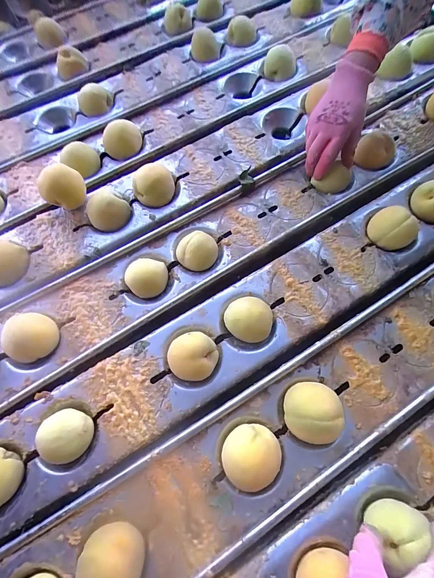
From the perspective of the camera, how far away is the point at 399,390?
0.36m

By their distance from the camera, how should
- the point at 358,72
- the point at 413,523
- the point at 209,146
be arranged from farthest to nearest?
the point at 209,146, the point at 358,72, the point at 413,523

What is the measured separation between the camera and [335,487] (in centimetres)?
32.8

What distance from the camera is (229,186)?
484mm

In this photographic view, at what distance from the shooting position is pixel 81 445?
333 mm

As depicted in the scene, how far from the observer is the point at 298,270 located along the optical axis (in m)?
0.43

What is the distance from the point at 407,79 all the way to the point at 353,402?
626 mm

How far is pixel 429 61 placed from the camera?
1.816 ft

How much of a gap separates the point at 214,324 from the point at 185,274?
0.320 ft

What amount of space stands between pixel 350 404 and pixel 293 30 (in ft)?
2.40

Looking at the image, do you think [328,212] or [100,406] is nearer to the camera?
[100,406]

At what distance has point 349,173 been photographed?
1.520 ft

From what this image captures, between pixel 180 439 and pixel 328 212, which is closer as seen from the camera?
pixel 180 439

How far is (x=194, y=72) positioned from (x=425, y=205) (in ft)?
1.73

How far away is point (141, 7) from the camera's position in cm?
69.5

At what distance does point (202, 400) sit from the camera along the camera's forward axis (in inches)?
14.40

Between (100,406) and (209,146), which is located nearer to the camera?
(100,406)

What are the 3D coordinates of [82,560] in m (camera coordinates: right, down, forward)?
(-0.139, 0.282, 0.286)

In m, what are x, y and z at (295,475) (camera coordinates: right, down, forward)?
(0.095, 0.225, 0.332)

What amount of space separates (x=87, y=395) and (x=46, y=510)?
5.07 inches

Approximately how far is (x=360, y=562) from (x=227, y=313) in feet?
0.92

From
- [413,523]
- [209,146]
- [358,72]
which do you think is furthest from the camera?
[209,146]

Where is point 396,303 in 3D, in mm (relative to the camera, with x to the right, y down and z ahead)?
(258, 21, 395)
